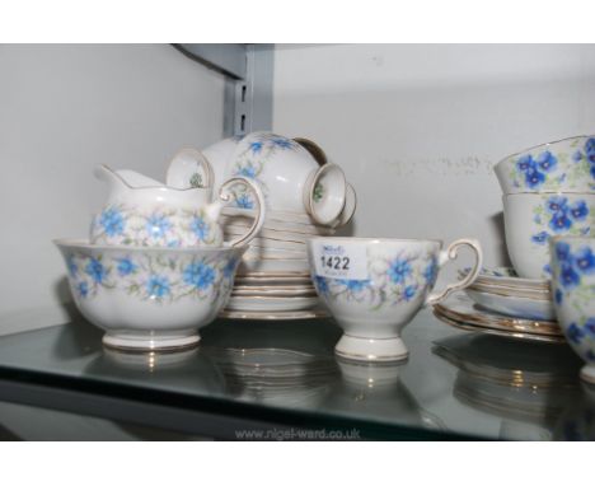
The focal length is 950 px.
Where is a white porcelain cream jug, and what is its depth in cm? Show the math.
Pixel: (167, 214)
Endpoints: (97, 214), (263, 214)
Span in the image = 263 − 97 = 166 px
True span ≈ 10.6 cm
Distance from the camera = focal length × true span / span in the image = 950 × 10.6 / 166 = 60.7 cm
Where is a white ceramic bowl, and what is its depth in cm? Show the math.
Pixel: (149, 290)
Endpoints: (70, 288), (228, 295)
Span in the image = √((228 − 70)² + (295 − 288)²) = 158 px
True span ≈ 9.9 cm
Distance from the camera = focal length × true span / span in the image = 950 × 9.9 / 158 = 59.5 cm
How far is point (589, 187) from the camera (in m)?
0.660
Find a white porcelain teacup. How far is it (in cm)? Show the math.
Pixel: (380, 288)
Endpoints: (327, 305), (481, 252)
Span in the image = √((481 − 327)² + (305 − 252)²) = 163 px
True span ≈ 10.1 cm
Distance from the camera = focal length × true span / span in the image = 950 × 10.1 / 163 = 58.9 cm
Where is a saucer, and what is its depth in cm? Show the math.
Pixel: (495, 321)
Endpoints: (434, 307), (563, 337)
Span in the image = √((563 − 434)² + (337 − 307)²) = 132 px
True span ≈ 8.8 cm
Distance from the camera = focal length × true span / span in the image = 950 × 8.8 / 132 = 63.3 cm
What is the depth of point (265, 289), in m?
0.666
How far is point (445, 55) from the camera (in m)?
0.821
